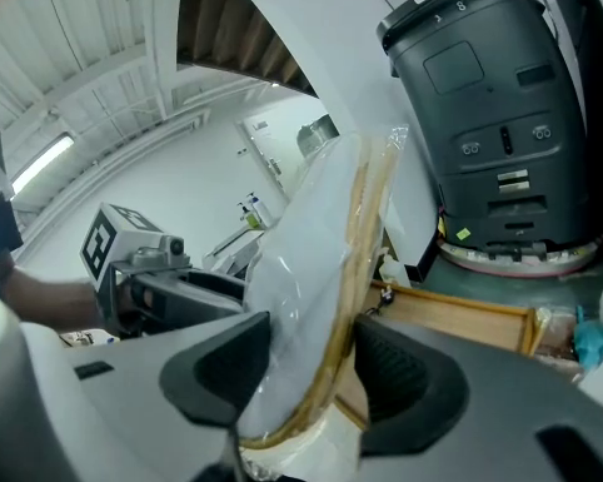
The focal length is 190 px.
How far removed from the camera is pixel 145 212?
2459 mm

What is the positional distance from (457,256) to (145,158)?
149.35 inches

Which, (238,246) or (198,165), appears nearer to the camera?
(238,246)

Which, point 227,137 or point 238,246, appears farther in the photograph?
point 227,137

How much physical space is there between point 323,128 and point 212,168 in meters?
2.052

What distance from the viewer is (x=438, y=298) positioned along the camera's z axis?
1.082ft

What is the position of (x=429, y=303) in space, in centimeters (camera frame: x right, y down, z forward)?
(26.7, 13.7, 34.1)

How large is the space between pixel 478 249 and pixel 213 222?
3.165m

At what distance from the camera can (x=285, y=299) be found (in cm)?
10.0

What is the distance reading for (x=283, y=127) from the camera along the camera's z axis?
331.0 centimetres

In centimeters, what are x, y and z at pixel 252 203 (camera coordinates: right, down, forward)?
(-26.7, -19.9, 99.3)

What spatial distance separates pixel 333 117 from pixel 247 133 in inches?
120.60

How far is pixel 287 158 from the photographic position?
3379mm

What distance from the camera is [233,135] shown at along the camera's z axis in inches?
116.39

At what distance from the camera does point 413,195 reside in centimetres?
74.5

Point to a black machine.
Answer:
(498, 119)

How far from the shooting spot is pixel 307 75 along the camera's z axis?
0.555 metres

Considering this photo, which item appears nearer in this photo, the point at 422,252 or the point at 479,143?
the point at 479,143
